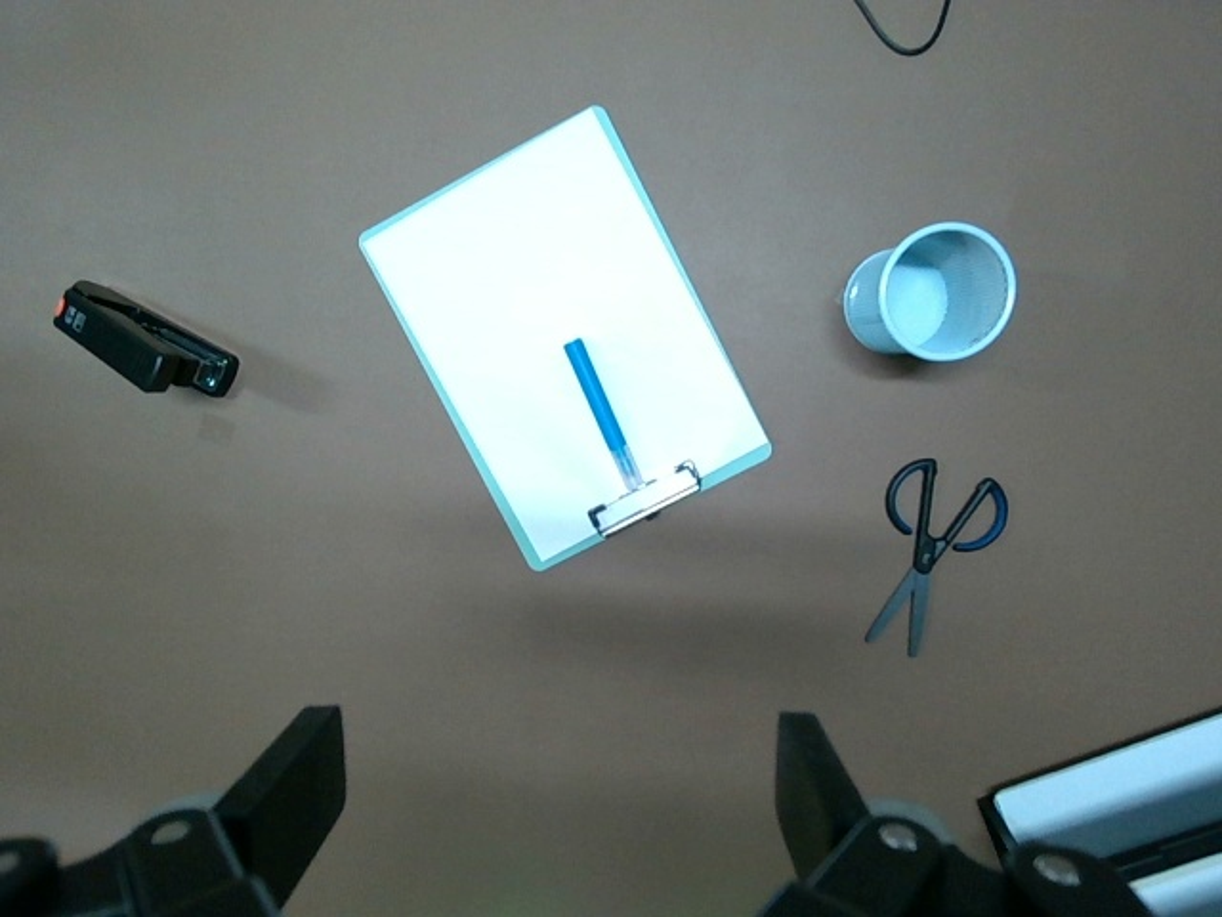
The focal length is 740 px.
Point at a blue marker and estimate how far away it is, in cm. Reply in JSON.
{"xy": [575, 348], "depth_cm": 58.2}
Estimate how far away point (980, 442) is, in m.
0.588
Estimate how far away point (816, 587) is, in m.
0.608
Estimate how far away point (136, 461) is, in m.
0.623
